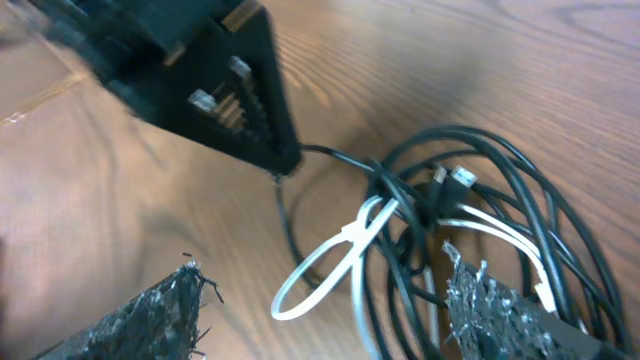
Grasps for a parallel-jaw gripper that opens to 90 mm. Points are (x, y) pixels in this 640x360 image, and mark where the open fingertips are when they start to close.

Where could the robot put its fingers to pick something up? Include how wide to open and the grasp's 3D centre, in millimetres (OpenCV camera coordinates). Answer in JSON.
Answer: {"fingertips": [[316, 169], [339, 140]], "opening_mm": 39, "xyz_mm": [10, -23, 303]}

